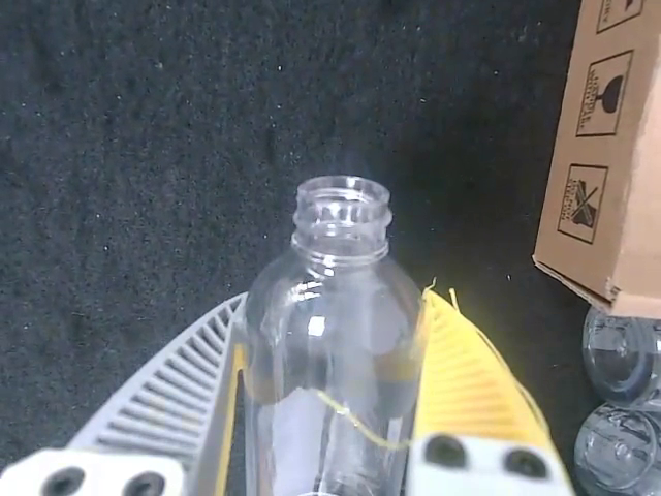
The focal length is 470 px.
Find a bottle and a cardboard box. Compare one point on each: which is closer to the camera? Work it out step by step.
Bottle: pixel (334, 346), depth ≈ 10.2 cm
Cardboard box: pixel (600, 227), depth ≈ 13.3 cm
Comparison: 10.2 < 13.3
Answer: bottle
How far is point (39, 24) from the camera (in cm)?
15.9
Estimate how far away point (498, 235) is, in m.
0.174
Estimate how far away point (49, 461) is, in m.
0.072
